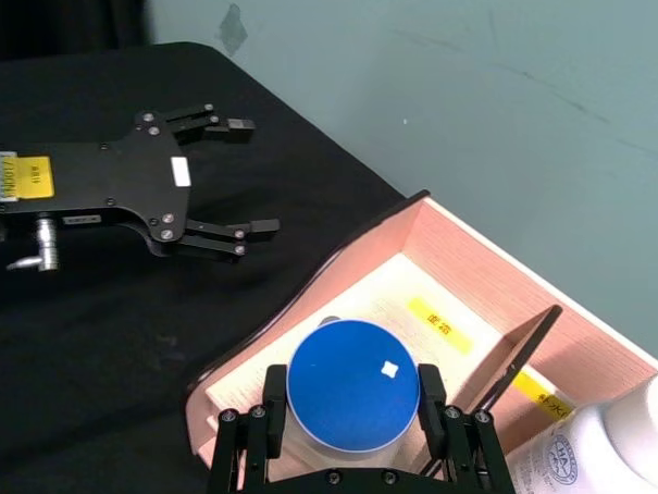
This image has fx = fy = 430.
which farther the jar seen at (350, 388) or the point at (597, 356):
the point at (597, 356)
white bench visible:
no
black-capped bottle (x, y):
not visible
